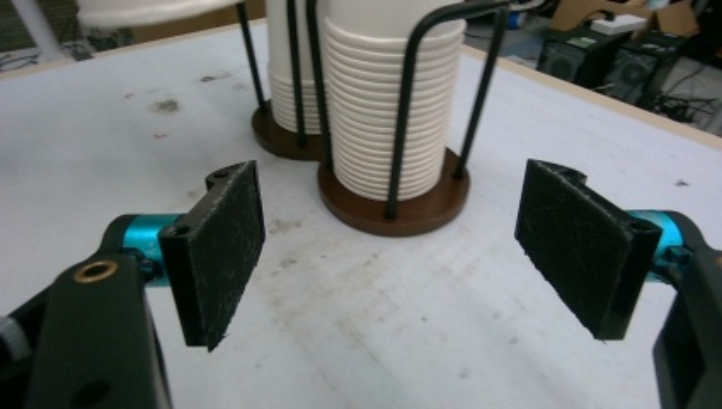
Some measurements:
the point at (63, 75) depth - 0.407 meters
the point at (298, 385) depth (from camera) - 0.165 meters
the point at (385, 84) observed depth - 0.187 meters
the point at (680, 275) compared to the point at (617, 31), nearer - the point at (680, 275)
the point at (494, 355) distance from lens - 0.176 meters
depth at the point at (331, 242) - 0.229 meters
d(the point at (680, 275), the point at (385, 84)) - 0.144 meters
